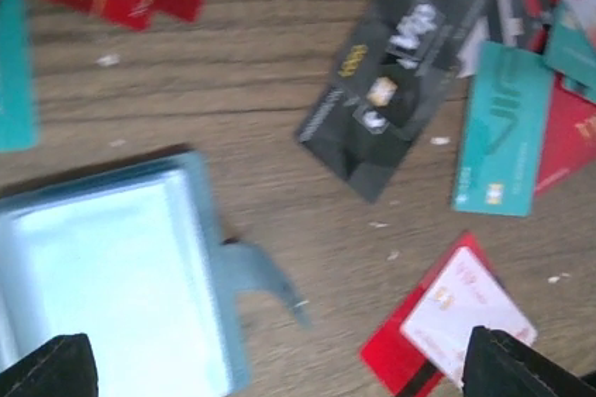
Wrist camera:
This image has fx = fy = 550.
From the camera's view, which way, right or left, would the white card at pixel x=464, y=299 need to slide to meet the gripper?
Answer: left
Would someone who claims the white card at pixel x=464, y=299 lies left of the image centre be mistaken?
Answer: yes
In the camera image, does the teal-green card at pixel x=507, y=109 fail to be on the gripper's left?
Answer: yes
